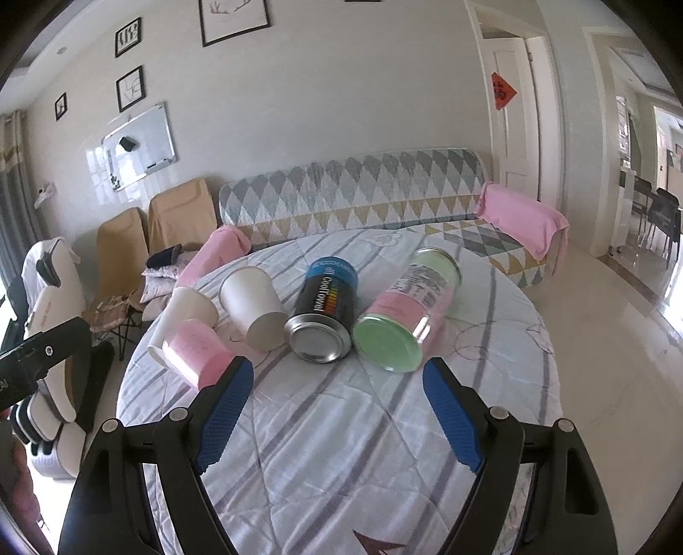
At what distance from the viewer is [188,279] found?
2.745 ft

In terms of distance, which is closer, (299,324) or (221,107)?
(299,324)

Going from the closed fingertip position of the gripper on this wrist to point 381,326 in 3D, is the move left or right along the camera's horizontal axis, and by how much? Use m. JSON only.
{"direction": "right", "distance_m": 0.034}

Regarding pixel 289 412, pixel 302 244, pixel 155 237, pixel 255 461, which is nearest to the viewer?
pixel 255 461

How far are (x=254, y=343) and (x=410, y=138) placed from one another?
1543 mm

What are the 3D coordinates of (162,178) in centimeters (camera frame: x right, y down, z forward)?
(-108.0, -70.4, 125.9)

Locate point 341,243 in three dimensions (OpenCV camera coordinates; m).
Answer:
(0.008, -0.087, 0.464)

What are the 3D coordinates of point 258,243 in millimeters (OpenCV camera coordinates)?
(-413, -256, 1328)

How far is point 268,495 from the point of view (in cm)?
13.9

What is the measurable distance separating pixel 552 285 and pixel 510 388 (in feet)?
4.35

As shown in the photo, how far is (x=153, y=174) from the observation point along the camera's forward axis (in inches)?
48.42

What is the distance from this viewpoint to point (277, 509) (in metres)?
0.13

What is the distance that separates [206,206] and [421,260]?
4.609ft

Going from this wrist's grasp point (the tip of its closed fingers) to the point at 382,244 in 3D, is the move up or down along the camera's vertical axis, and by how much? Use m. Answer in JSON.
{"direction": "up", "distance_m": 0.117}

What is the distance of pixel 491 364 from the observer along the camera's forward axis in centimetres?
20.0

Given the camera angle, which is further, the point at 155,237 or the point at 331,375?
the point at 155,237

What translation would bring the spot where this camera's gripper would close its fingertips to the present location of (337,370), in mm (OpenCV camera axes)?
(0, 35, 105)

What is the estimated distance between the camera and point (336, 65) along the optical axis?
1.06 meters

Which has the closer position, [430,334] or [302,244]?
[430,334]

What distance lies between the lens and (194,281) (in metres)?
0.83

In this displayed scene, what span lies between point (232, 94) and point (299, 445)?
63.63 inches

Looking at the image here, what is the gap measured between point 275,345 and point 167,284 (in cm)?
119.2

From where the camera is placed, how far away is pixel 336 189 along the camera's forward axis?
128.0 centimetres

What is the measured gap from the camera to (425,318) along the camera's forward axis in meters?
0.20

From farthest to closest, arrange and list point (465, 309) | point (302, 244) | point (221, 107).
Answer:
point (221, 107) → point (302, 244) → point (465, 309)

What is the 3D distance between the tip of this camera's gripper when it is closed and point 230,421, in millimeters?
62

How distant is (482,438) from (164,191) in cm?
178.0
